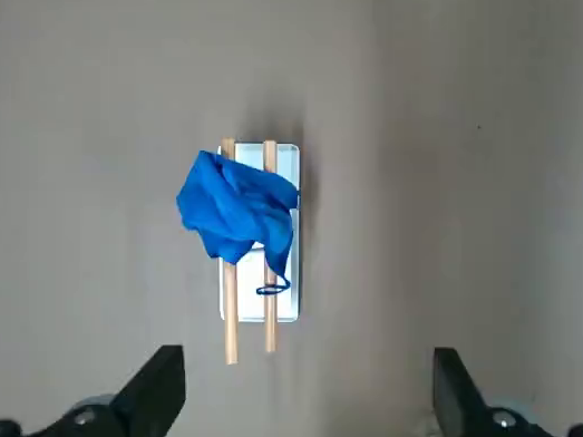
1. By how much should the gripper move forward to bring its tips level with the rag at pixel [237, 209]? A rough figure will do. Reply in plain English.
Close to 251 mm.
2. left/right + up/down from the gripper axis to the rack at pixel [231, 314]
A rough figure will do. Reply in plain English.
Go 110 mm to the left and 100 mm down.
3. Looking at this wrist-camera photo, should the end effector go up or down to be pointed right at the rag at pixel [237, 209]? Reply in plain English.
Up.
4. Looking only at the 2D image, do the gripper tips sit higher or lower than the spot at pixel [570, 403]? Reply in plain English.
The gripper tips are higher in the 2D image.
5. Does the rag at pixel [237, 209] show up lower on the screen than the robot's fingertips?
No.
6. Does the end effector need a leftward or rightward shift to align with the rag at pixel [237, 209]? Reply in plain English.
For the rag at pixel [237, 209], it's left.
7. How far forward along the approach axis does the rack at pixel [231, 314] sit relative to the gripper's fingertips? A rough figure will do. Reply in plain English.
308 mm ahead.
